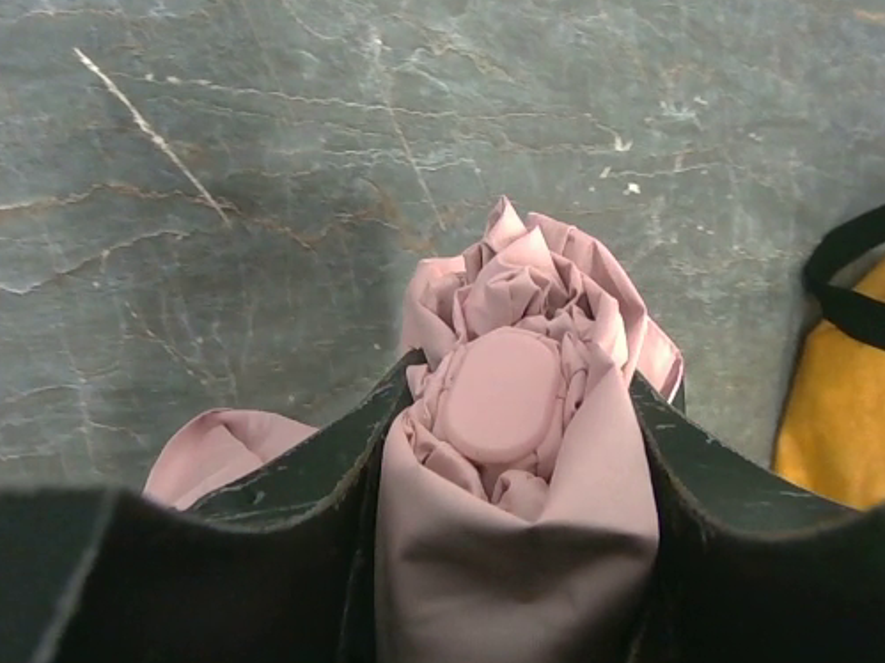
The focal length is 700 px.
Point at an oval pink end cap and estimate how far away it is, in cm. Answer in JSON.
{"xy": [499, 406], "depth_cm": 10.1}
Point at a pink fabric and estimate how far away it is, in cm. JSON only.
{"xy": [518, 522], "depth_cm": 8.2}
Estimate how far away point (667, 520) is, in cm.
8.1
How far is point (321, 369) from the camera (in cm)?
26.9
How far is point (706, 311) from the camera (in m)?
0.428
